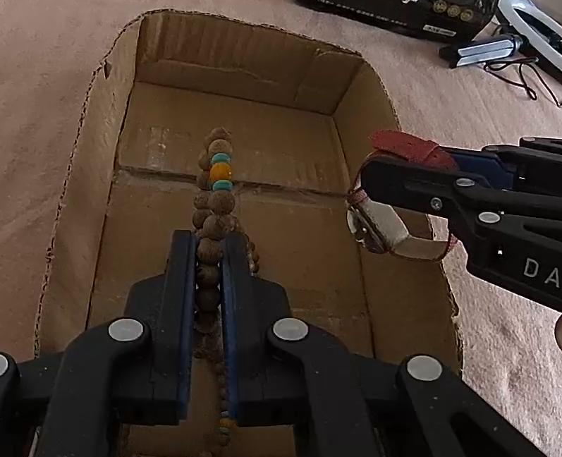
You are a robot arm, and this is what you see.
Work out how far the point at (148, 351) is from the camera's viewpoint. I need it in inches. 3.1
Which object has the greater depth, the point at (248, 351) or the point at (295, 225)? point at (295, 225)
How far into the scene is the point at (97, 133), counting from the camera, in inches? 8.2
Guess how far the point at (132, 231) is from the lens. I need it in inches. 9.0
